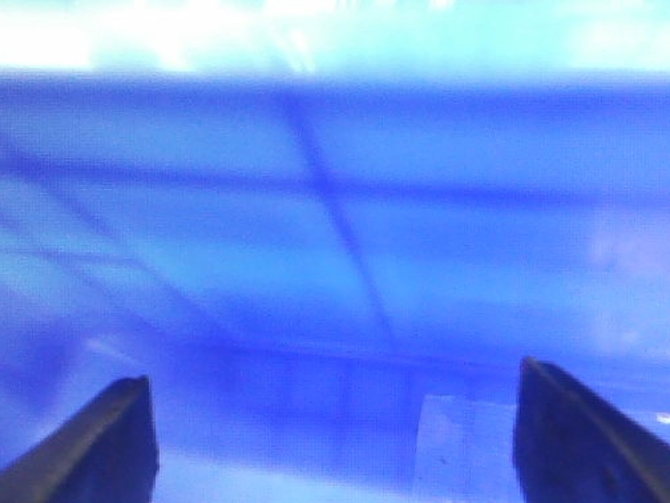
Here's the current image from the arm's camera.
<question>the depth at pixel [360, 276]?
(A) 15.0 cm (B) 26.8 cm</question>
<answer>(A) 15.0 cm</answer>
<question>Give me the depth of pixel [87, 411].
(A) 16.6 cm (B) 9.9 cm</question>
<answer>(B) 9.9 cm</answer>
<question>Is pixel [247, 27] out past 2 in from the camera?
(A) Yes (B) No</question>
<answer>(A) Yes</answer>
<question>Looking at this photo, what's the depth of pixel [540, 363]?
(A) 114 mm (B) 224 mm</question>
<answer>(A) 114 mm</answer>
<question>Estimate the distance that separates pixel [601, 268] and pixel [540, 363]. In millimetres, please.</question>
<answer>26 mm</answer>
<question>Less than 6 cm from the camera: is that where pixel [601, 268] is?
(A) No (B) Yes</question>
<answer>(A) No</answer>
